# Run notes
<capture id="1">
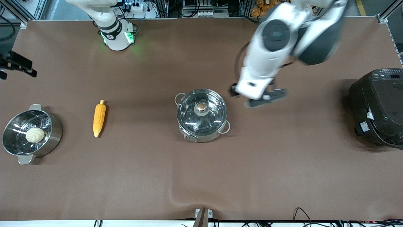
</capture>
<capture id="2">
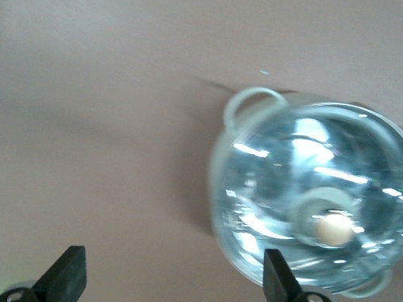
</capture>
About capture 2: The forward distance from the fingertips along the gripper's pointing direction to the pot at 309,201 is 15 centimeters.
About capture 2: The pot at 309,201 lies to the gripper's right.
